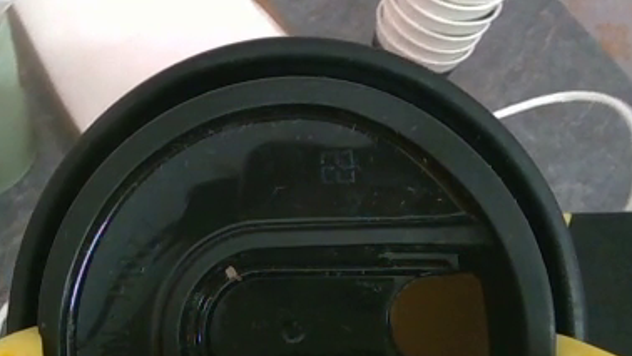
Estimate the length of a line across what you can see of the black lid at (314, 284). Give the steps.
True size ≈ 7.7 cm
Opposite edges: (14, 284), (572, 284)
Size in the image = 572 - 14 = 558 px
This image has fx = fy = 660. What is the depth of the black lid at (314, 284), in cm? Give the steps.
Depth = focal length * true size / size in the image = 660 * 7.7 / 558 = 9.1 cm
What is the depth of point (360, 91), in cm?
9.2
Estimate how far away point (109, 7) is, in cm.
60.3
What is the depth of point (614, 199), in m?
0.63
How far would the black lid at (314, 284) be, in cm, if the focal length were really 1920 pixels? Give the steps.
Depth = focal length * true size / size in the image = 1920 * 7.7 / 558 = 26.5 cm
